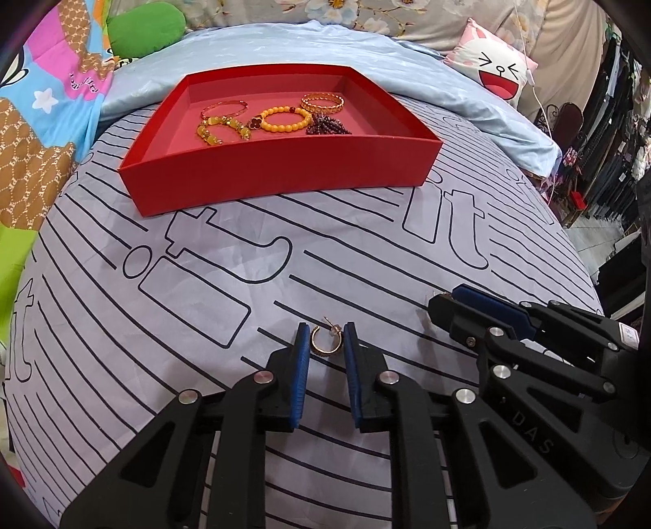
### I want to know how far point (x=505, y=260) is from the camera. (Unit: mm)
179 millimeters

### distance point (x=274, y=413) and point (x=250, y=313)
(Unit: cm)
7.3 centimeters

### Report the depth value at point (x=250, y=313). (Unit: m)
0.132 meters

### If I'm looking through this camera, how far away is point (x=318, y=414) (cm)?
10.9 centimeters

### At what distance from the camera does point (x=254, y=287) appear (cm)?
14.0 centimeters

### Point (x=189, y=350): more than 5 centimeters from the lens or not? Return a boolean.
True

